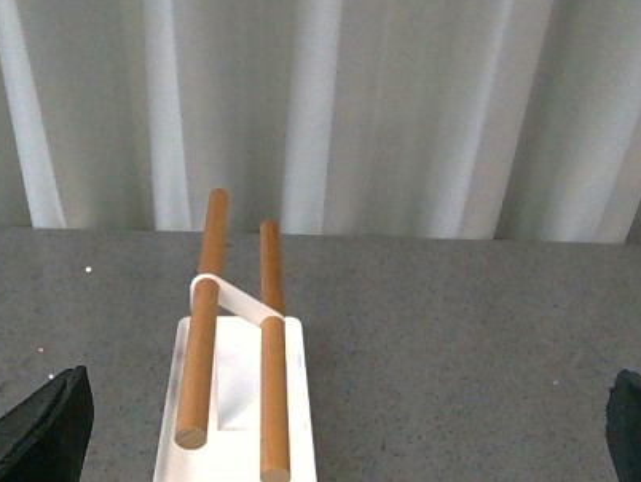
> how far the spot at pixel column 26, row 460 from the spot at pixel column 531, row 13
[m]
About 0.626 meters apart.
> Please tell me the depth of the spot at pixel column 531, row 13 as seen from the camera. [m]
Roughly 0.606 meters.
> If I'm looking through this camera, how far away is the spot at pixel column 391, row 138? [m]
Around 0.694 meters.
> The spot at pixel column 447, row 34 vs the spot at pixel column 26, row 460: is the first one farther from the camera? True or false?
true
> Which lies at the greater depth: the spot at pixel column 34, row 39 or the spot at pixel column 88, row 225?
The more distant is the spot at pixel column 88, row 225.
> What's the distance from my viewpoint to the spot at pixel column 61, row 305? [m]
The spot at pixel column 61, row 305 sits about 0.578 meters away.
